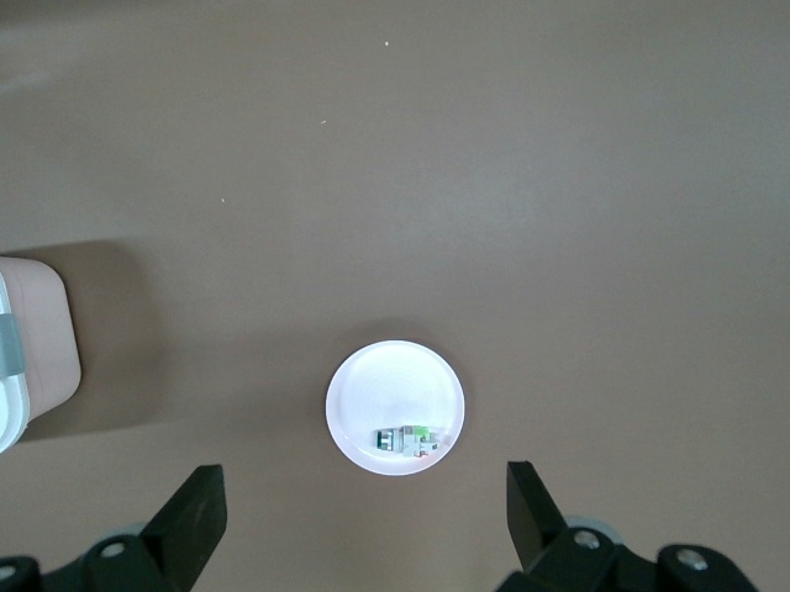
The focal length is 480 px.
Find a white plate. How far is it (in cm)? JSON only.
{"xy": [393, 382], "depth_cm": 64.5}
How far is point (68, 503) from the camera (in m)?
0.665
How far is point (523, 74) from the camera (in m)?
0.616
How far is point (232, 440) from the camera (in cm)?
65.7
